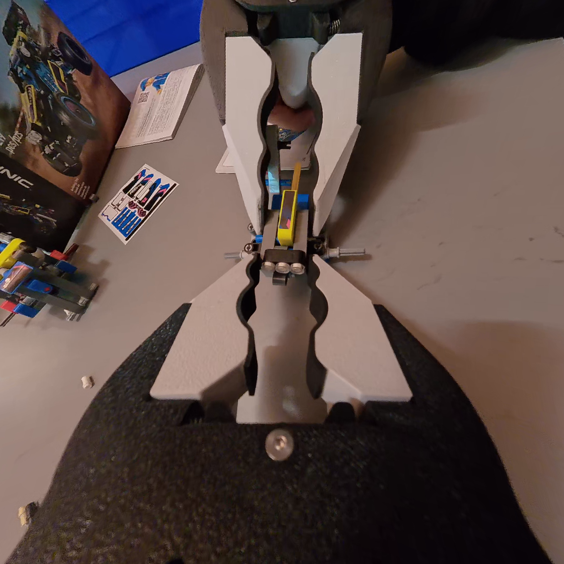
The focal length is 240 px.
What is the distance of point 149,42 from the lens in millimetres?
378

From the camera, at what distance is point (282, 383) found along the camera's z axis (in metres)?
0.147

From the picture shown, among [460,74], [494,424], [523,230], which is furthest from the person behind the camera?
[460,74]

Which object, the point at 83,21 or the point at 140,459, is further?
the point at 83,21

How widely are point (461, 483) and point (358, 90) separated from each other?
0.518ft

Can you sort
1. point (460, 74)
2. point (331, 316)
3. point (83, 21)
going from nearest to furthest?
1. point (331, 316)
2. point (460, 74)
3. point (83, 21)

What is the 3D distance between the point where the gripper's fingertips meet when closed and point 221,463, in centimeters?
11.8

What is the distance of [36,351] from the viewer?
9.02 inches

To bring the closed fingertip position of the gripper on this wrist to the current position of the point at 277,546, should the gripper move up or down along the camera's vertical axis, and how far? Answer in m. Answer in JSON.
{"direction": "down", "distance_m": 0.057}

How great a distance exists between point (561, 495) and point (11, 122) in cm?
46.5

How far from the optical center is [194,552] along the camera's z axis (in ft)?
0.122

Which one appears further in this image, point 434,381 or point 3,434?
point 3,434

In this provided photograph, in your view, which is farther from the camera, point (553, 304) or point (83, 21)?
point (83, 21)

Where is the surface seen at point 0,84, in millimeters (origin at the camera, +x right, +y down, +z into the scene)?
(-265, -186, 222)

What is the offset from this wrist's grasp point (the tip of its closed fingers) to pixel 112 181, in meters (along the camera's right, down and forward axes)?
(-0.213, -0.113, 0.146)

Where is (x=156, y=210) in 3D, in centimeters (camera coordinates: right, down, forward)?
(-13.3, -7.6, 25.0)

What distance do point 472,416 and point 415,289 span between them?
95 millimetres

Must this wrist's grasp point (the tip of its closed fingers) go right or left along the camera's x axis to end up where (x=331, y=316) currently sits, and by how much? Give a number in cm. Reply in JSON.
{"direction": "right", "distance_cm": 1.9}

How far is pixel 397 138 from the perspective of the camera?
0.612ft

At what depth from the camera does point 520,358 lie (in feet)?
0.381

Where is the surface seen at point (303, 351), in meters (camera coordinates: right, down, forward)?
(0.014, 0.044, 0.151)

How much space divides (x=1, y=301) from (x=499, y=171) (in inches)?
19.62

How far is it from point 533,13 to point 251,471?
1.065ft

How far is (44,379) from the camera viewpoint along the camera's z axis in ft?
0.698

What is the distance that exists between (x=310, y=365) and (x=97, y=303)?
0.239 m

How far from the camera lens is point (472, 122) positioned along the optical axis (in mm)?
170

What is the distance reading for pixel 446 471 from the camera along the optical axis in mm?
49
